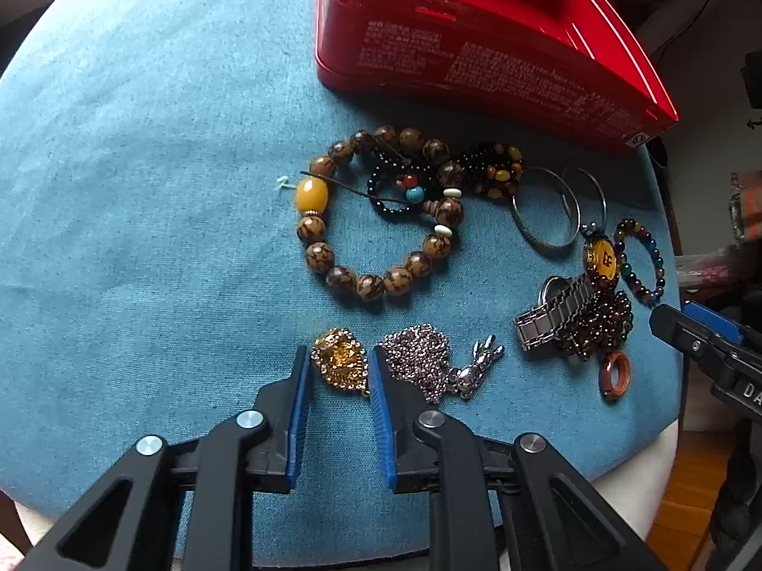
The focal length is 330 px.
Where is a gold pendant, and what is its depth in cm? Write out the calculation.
Pixel: (337, 355)
Endpoints: (324, 333), (363, 392)
Span in pixels = sqrt((363 - 324)^2 + (392 - 333)^2) = 71 px
Physical span: about 2.7 cm
Distance from the camera = focal length * physical span / span in pixels = 330 * 2.7 / 71 = 12.5 cm
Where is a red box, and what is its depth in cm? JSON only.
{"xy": [443, 3], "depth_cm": 9.4}
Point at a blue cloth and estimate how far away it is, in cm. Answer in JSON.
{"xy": [126, 283], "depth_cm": 12.0}
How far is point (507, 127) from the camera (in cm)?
16.4
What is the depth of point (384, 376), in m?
0.10
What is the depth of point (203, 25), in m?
0.15
